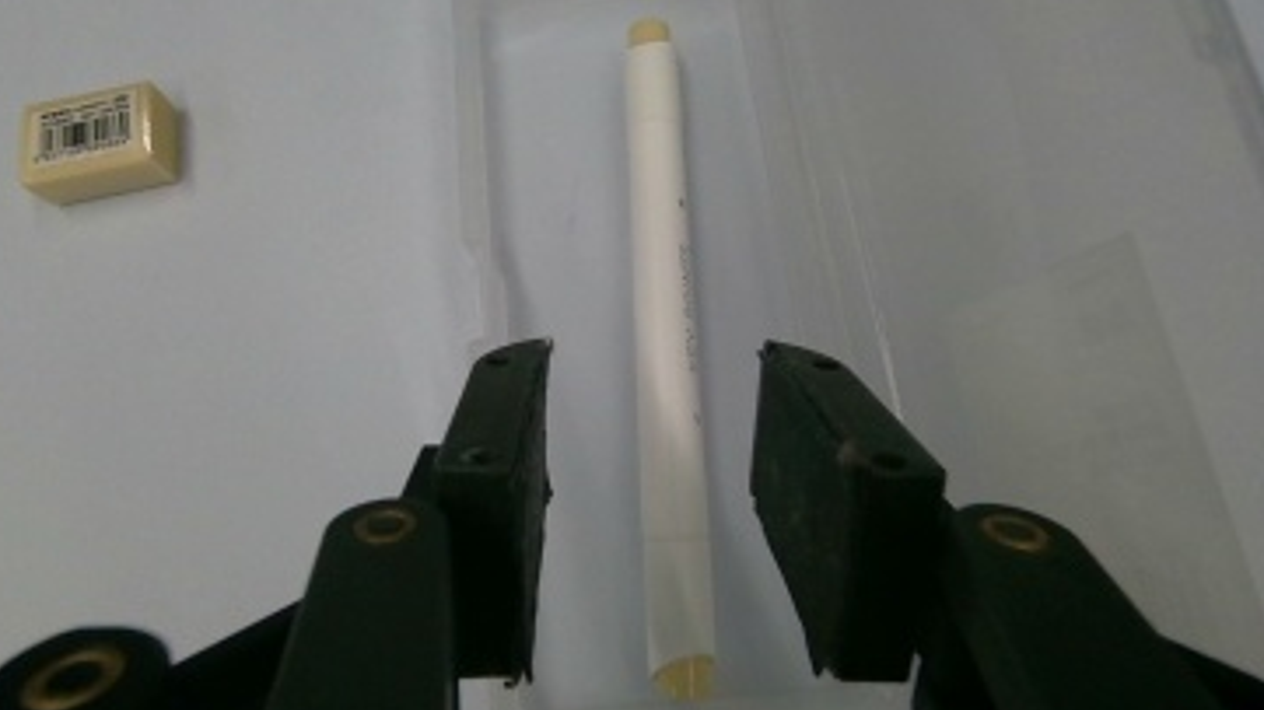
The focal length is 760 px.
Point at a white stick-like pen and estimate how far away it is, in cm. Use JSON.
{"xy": [674, 466], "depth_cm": 15.4}
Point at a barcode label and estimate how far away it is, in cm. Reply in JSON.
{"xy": [78, 127], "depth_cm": 18.4}
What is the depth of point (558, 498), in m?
0.161
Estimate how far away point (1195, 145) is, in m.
0.172
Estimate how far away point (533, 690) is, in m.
0.151
